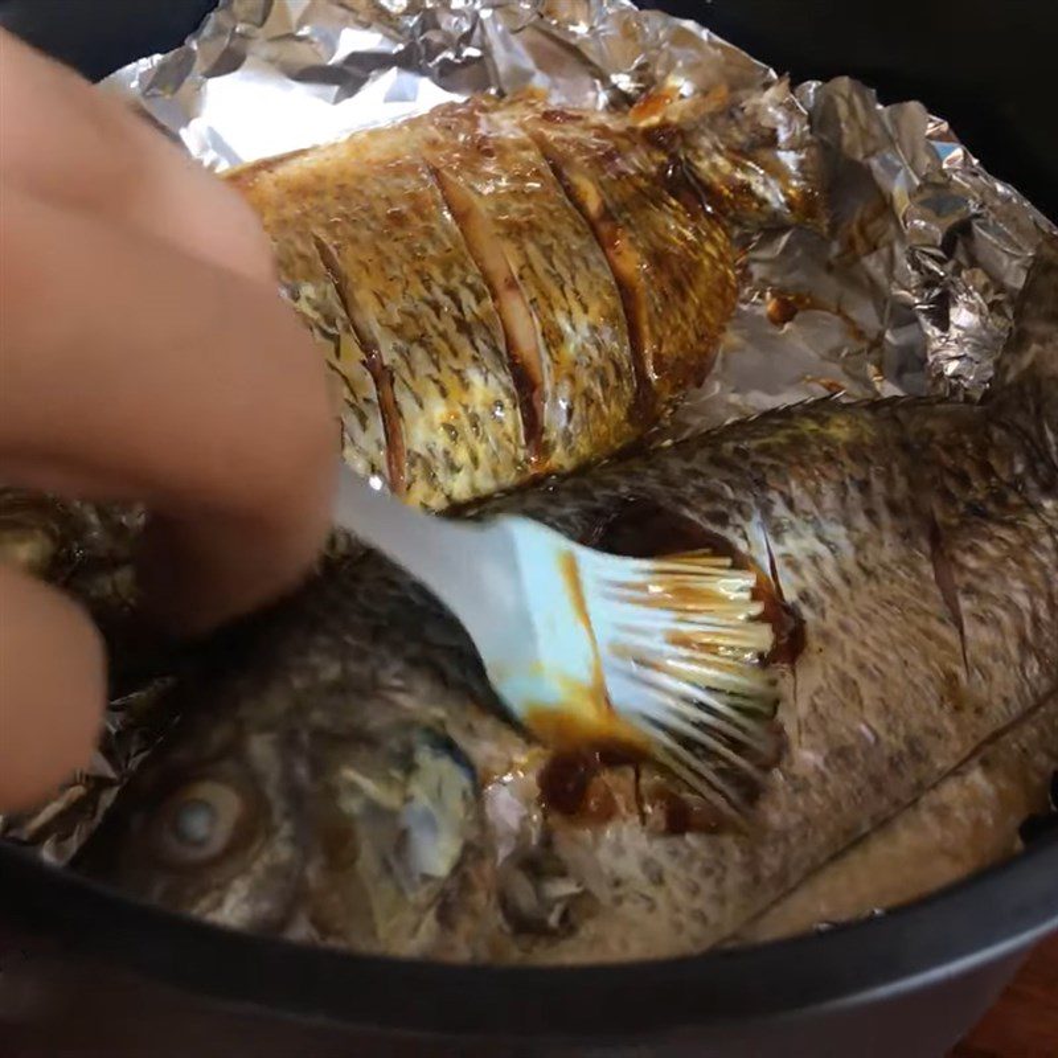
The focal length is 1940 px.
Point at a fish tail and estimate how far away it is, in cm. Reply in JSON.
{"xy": [747, 159], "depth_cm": 44.5}
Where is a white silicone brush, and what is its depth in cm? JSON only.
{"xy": [597, 635], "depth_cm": 31.3}
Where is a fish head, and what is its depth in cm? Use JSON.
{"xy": [307, 810], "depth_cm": 28.0}
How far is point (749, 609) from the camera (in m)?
0.320
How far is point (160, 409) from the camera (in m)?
0.212
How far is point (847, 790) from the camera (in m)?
0.319
